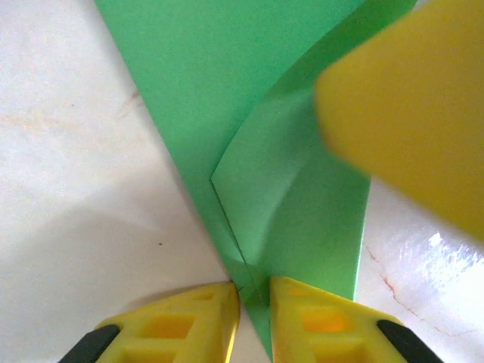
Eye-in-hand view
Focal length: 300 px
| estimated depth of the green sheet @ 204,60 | 2.5 inches |
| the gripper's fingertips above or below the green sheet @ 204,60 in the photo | below |
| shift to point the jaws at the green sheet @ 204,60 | 0.4 inches to the left / 2.7 inches up |
